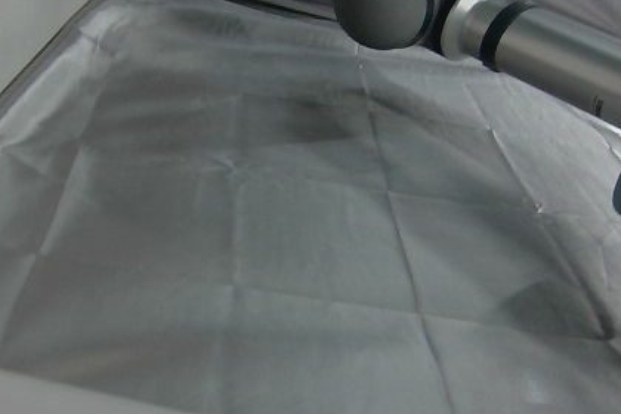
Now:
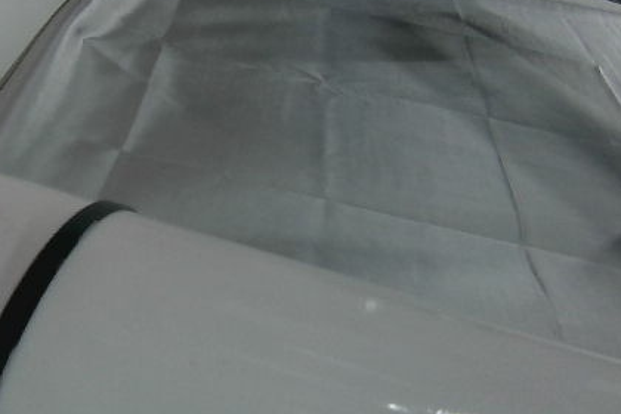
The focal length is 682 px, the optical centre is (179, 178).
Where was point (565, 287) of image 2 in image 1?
[456, 352]
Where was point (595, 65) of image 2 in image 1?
[489, 129]
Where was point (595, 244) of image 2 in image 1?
[485, 307]
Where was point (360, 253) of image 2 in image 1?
[264, 337]
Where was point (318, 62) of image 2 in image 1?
[229, 149]
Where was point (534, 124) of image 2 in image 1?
[431, 193]
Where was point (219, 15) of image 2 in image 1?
[136, 110]
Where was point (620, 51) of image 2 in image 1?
[513, 112]
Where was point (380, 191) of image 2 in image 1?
[285, 273]
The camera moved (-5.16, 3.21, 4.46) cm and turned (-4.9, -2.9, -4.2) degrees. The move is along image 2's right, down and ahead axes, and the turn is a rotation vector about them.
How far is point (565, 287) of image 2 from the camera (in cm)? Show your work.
In image 1: (456, 352)
Lens distortion: small
Corrected for the turn = (456, 352) rotated by (4.9, 2.9, 4.2) degrees = (480, 315)
Parallax in x = 480 − 565 = -85 px
Pixels from centre = 480 − 179 = 301 px
Depth = (focal length × move right − pixels from centre × move ahead) / parallax = (682 × (-5.16) − 301 × 4.46) / (-85) = (-3519.12 − 1342.46) / (-85) = -4861.58 / (-85) = 57.2 cm
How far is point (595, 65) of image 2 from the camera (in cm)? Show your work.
In image 1: (489, 129)
Lens distortion: small
Corrected for the turn = (489, 129) rotated by (4.9, 2.9, 4.2) degrees = (540, 93)
Parallax in x = 540 − 595 = -55 px
Pixels from centre = 540 − 179 = 361 px
Depth = (focal length × move right − pixels from centre × move ahead) / parallax = (682 × (-5.16) − 361 × 4.46) / (-55) = (-3519.12 − 1610.06) / (-55) = -5129.18 / (-55) = 93.3 cm
